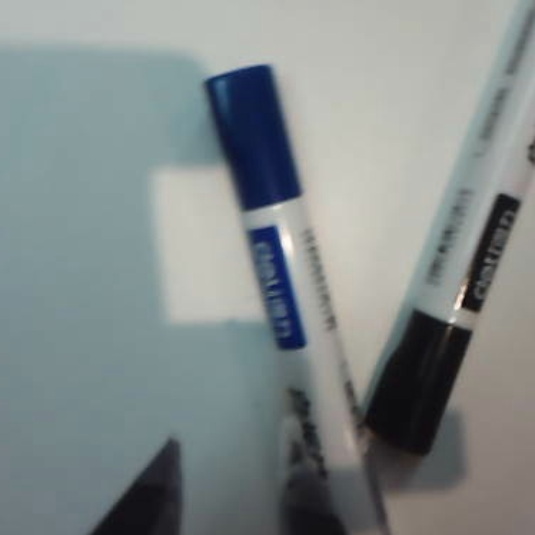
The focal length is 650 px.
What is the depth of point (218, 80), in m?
0.15
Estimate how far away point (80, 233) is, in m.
0.15
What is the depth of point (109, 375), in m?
0.15
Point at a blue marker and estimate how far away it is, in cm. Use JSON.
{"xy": [321, 401], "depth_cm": 15.1}
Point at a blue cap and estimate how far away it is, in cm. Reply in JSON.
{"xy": [242, 96], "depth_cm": 14.6}
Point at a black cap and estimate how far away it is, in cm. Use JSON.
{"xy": [414, 389], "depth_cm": 15.3}
